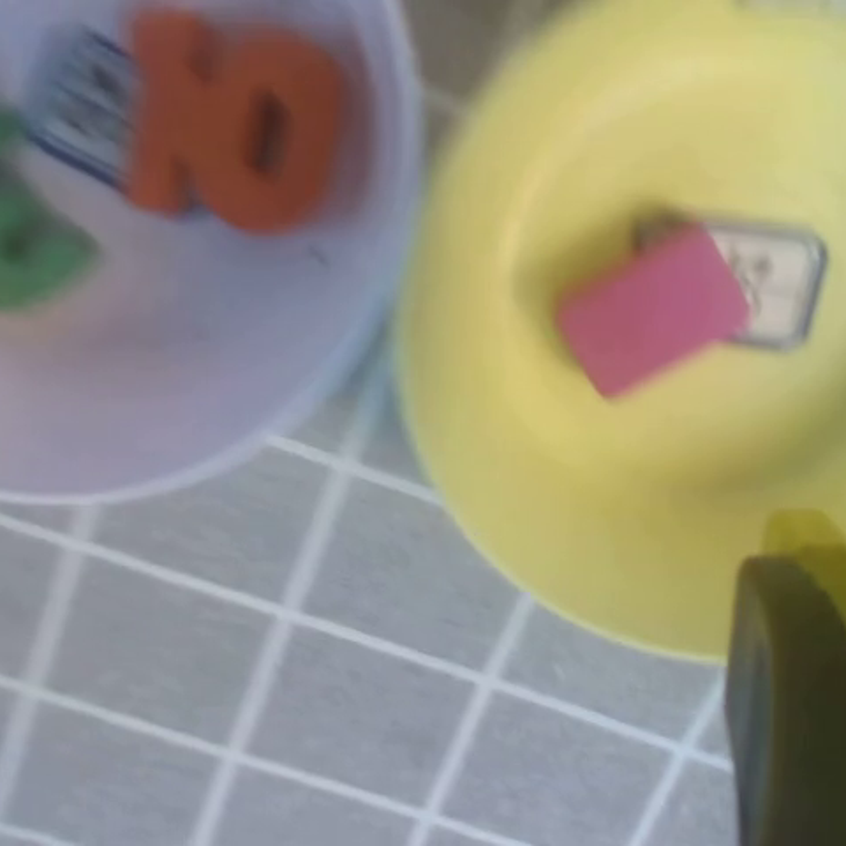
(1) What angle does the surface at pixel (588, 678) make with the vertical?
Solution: Around 90°
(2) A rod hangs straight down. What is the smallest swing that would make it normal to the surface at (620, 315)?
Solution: Around 3°
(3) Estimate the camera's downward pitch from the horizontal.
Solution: Around 71°
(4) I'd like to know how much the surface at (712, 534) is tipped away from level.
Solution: Around 68°
